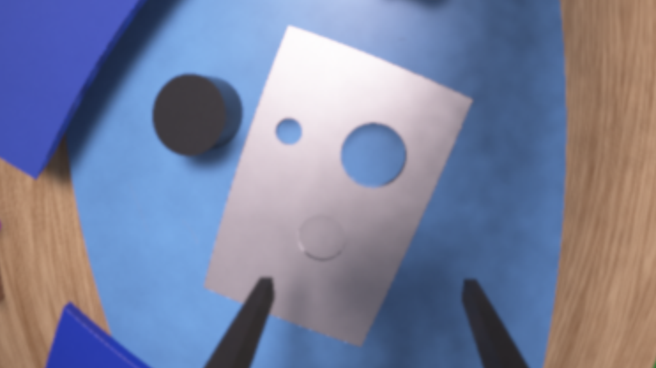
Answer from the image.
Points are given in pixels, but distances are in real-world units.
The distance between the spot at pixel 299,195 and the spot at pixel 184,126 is 6.9 cm.
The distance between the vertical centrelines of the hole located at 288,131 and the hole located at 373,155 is 4.5 cm.
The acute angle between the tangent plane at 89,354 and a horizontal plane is 0 deg.
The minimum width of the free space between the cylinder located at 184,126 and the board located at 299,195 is 0.7 cm.
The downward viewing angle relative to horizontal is 78 deg.
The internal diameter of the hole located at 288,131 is 1.4 cm.
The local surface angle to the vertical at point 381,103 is 90 deg.
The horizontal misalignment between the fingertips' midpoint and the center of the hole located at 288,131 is 6.7 cm.
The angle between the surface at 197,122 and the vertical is 90 deg.
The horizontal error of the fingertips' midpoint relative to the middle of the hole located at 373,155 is 4.1 cm.
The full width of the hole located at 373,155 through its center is 3.4 cm.
